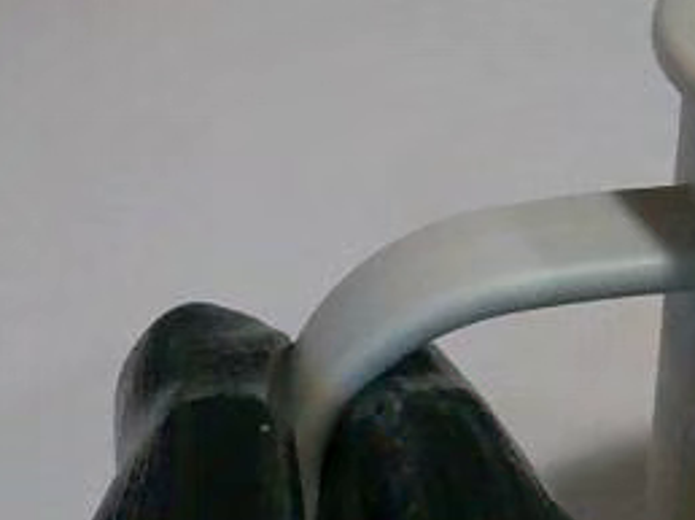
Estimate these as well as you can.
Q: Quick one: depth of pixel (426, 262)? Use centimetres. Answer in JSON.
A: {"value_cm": 8.6}
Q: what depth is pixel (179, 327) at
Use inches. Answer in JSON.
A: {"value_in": 3.5}
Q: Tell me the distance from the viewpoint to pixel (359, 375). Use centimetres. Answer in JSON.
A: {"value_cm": 8.0}
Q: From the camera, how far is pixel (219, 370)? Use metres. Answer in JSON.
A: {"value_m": 0.079}
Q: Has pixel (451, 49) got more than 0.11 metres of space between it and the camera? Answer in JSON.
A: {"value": true}
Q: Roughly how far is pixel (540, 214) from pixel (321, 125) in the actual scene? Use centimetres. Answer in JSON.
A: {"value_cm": 17.1}
